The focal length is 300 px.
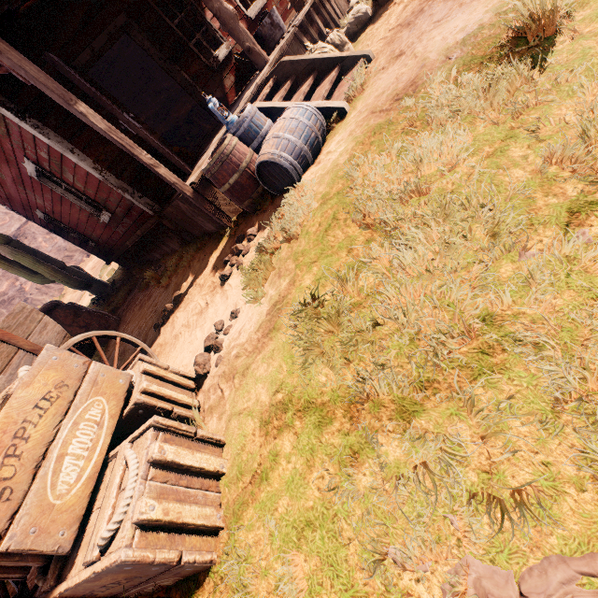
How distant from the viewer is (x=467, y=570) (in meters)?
1.12

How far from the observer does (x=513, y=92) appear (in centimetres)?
212

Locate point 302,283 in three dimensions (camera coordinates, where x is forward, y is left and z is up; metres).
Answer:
(2.35, -0.03, 0.12)

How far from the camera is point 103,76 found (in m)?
12.2

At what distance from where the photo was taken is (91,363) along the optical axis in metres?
2.13

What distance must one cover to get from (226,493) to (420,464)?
1131mm

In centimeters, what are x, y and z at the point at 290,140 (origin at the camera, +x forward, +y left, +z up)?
(356, 11, 189)

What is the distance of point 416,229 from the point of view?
6.22ft

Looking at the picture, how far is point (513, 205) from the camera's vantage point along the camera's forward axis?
64.7 inches

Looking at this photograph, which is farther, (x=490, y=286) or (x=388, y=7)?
(x=388, y=7)

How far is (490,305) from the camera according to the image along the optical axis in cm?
154

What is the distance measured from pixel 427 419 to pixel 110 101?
6380mm

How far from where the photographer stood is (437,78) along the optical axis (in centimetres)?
270

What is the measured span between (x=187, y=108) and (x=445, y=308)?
14.0 meters

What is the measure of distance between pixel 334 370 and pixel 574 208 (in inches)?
59.8

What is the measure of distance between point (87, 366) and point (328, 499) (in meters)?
1.83

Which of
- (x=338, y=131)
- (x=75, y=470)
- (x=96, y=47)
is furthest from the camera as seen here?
(x=96, y=47)

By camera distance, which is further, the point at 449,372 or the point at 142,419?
the point at 142,419

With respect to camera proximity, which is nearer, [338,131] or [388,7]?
[338,131]

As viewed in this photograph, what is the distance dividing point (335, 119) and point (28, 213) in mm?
11267

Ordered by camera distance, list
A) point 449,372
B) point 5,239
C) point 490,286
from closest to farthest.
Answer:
point 449,372
point 490,286
point 5,239

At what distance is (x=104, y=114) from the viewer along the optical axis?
17.8 ft

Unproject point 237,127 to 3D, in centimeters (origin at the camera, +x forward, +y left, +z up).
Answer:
(402, 82, 230)
